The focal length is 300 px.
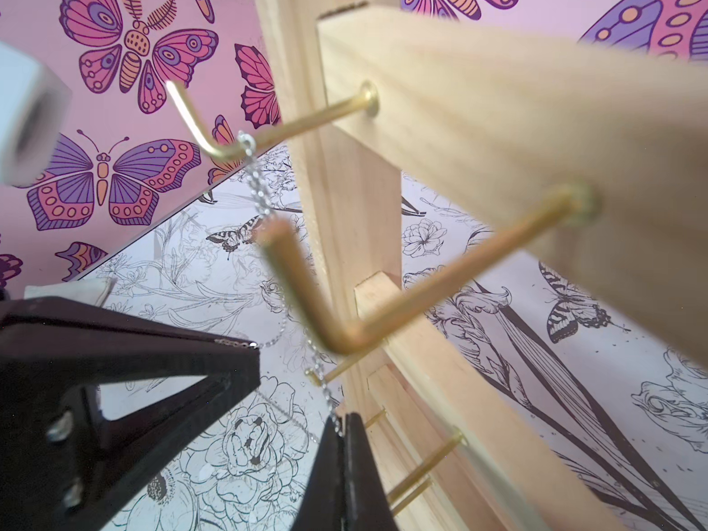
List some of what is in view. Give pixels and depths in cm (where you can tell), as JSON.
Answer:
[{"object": "gold hook", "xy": [292, 127]}, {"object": "jewelry display stand", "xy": [526, 111], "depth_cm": 4.5}, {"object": "thread-thin chain", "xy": [261, 200]}]

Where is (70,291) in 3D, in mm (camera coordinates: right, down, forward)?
(-395, 34, 408)

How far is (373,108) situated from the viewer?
71 mm

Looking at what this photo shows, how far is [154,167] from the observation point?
1.702 feet

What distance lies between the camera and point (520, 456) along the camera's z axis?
9.1 cm

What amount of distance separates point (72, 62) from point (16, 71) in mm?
489

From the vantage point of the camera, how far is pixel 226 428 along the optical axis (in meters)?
0.277

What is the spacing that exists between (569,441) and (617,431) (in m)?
0.036

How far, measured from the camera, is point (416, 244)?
0.384 m

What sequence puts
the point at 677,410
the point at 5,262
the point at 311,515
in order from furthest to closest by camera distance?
the point at 5,262, the point at 677,410, the point at 311,515

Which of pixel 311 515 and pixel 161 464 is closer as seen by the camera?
pixel 311 515

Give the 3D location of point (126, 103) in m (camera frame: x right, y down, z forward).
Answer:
(-0.354, -0.235, 0.454)

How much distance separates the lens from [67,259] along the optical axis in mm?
480

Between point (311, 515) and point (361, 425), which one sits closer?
point (311, 515)

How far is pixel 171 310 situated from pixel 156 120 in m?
0.321

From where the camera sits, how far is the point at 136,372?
94 mm

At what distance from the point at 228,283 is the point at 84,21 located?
38.0 cm

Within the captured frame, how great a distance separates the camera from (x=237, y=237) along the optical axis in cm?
43.8
